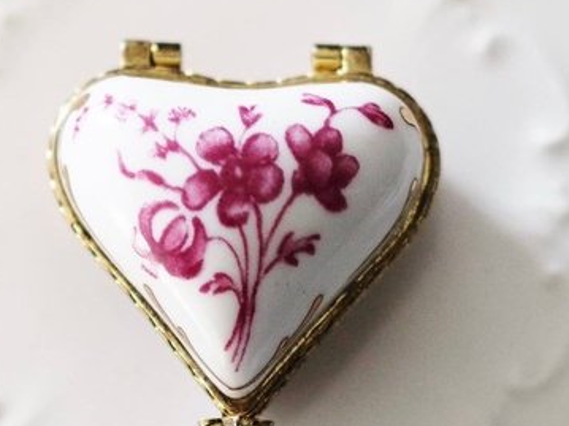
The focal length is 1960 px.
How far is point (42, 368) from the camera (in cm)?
27.5
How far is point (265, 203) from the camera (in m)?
0.250
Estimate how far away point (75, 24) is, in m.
0.282
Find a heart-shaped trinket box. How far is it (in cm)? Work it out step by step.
Pixel: (241, 206)
Opposite edges: (54, 190), (425, 213)
Span in pixels = √((425 − 54)² + (213 − 190)²) = 372 px
Physical span ≈ 4.8 cm
Distance = focal length × physical span / span in pixels = 1960 × 4.8 / 372 = 25.3 cm
